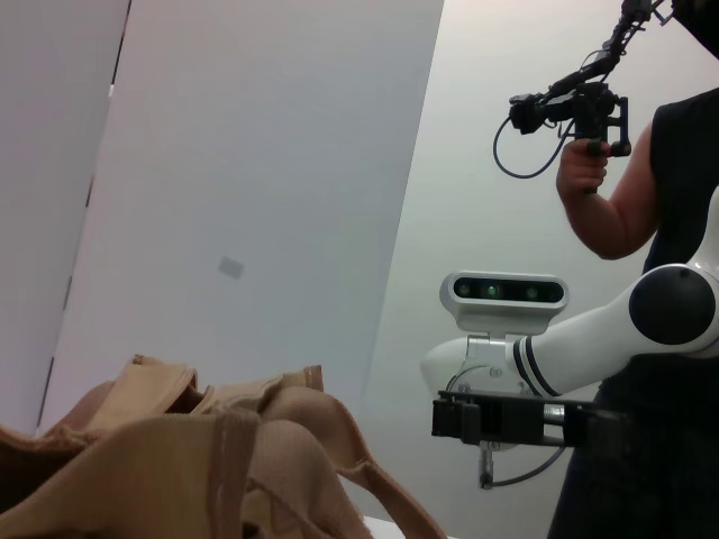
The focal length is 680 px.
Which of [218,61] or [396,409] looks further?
[396,409]

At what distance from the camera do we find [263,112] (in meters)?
0.846

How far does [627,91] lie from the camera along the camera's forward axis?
6.301ft

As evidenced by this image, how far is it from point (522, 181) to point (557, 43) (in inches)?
15.71

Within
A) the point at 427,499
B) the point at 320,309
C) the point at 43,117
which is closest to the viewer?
the point at 43,117

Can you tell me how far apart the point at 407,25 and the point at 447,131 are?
3.605 feet

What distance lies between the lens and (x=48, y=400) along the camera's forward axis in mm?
829

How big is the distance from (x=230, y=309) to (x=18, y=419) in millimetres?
269

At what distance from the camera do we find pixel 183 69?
852 mm

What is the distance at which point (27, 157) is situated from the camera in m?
0.720

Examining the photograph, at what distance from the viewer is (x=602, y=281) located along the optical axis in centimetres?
188.5

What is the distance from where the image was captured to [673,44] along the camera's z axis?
1923mm

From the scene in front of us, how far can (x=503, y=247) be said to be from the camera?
1899 mm

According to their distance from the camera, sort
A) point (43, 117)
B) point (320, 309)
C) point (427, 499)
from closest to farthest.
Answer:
point (43, 117), point (320, 309), point (427, 499)

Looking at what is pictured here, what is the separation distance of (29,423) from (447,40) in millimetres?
1542

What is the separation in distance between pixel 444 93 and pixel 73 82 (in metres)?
1.319

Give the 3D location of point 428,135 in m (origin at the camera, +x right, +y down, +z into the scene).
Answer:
(0.215, -0.387, 1.927)

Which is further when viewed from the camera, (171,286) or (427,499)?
(427,499)

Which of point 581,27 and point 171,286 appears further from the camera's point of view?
point 581,27

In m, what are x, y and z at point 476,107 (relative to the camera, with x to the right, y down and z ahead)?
(0.349, -0.464, 1.924)

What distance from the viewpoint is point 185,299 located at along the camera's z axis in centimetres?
83.3

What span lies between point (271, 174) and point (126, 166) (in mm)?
178

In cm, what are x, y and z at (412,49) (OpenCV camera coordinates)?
(7.5, -27.4, 84.6)
